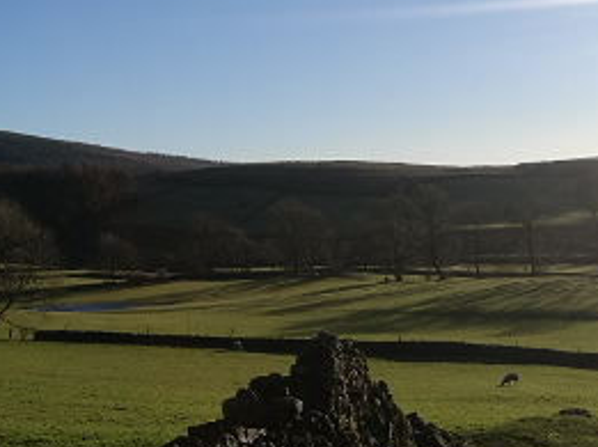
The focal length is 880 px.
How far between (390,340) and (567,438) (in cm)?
3171

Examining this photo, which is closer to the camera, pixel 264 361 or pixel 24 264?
pixel 264 361

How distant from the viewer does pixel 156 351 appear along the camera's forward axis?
190 ft

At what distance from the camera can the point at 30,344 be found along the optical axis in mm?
59861

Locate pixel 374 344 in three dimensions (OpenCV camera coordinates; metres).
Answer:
(5.05, 8.12, 57.91)

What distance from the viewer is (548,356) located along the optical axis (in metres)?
52.4

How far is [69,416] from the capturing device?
100ft

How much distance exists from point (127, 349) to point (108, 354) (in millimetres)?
2714

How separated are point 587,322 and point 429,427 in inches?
1845

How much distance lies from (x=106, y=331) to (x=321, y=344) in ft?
154

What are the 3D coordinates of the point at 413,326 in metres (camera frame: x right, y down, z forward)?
(9.07, 8.21, 68.81)

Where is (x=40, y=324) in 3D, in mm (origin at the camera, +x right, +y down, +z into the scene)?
(-22099, 8731, 75792)

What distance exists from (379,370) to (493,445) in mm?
25126

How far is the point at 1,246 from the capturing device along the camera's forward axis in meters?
70.9

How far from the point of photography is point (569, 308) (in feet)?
240

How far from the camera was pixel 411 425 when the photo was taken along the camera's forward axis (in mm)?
24344

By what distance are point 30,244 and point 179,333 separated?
19.4 meters

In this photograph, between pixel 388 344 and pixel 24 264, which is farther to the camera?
pixel 24 264

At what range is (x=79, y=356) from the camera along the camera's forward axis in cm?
5419

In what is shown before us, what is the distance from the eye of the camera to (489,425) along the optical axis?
29.0 meters
